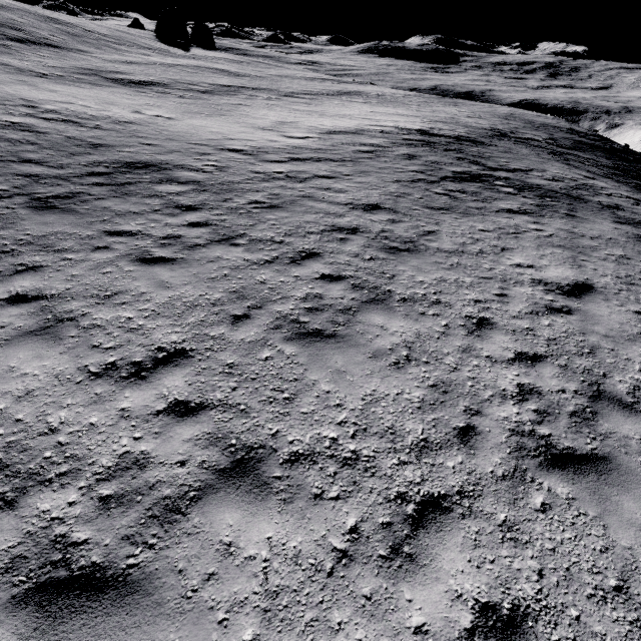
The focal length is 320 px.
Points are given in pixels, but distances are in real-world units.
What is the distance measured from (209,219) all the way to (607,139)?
148 ft

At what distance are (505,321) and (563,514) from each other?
12.3 ft

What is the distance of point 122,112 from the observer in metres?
17.5

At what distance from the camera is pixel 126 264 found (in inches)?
271

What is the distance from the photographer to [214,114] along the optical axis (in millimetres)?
20266

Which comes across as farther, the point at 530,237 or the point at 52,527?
the point at 530,237

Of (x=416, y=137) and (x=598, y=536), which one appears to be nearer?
(x=598, y=536)

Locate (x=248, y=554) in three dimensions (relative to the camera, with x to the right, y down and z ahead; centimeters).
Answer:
(-72, 234, 321)

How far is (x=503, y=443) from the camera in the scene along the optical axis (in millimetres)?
4426

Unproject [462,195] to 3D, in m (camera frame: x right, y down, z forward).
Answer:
(5.67, -4.98, 12.81)

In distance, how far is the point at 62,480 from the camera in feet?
11.7

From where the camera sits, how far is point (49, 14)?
47.3 meters

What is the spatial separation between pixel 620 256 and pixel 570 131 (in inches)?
1294

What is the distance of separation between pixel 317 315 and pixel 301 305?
0.42 m

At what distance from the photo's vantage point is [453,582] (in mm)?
3186

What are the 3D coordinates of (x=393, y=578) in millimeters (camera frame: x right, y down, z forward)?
(717, 2548, 3166)

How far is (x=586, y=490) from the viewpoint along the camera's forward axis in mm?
4023

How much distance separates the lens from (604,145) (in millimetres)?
31078

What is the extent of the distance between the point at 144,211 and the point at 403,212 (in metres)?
7.76

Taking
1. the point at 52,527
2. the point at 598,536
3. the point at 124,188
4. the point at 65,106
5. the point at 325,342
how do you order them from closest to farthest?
the point at 52,527
the point at 598,536
the point at 325,342
the point at 124,188
the point at 65,106

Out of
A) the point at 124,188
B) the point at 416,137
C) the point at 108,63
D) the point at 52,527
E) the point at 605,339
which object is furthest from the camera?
the point at 108,63

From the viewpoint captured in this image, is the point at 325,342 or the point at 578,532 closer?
the point at 578,532

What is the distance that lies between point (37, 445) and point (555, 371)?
25.3 feet
